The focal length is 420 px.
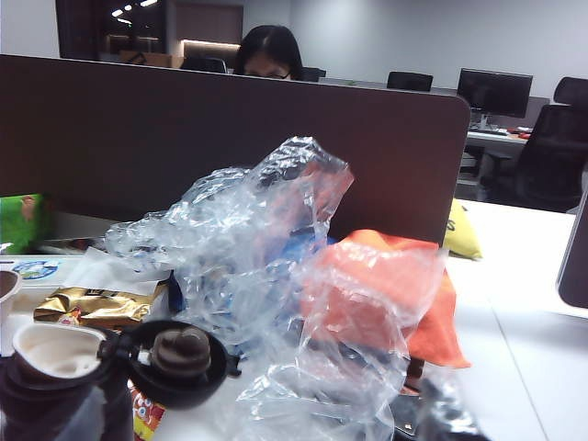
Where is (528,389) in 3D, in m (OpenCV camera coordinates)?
(0.298, 0.221, 0.545)

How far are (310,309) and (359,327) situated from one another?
0.062 meters

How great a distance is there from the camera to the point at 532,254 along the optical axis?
1.021m

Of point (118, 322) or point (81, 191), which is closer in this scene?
point (118, 322)

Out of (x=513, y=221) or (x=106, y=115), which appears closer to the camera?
(x=106, y=115)

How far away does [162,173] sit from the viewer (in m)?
0.775

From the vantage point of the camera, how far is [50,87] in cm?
73.9

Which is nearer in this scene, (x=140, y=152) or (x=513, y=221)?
(x=140, y=152)

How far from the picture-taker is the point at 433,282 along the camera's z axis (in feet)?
1.243

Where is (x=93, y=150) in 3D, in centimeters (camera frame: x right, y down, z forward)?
(-38.0, -12.7, 77.4)

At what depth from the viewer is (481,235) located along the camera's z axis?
111.5cm

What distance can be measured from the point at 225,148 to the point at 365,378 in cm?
48.7

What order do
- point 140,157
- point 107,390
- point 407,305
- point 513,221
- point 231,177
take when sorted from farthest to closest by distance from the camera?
point 513,221
point 140,157
point 231,177
point 407,305
point 107,390

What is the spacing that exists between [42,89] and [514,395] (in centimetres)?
88.0

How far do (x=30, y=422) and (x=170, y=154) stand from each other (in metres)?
0.608

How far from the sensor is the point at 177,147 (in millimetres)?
753

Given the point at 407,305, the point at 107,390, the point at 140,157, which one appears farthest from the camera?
the point at 140,157

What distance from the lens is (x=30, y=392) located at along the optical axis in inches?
7.86

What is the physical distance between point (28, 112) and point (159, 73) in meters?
0.264

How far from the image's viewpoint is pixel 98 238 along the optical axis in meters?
0.756

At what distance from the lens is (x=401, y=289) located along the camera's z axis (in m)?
0.389

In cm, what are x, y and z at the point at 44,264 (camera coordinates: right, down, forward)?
(-40.1, 7.1, 66.1)

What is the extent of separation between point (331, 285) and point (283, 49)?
3.673 ft
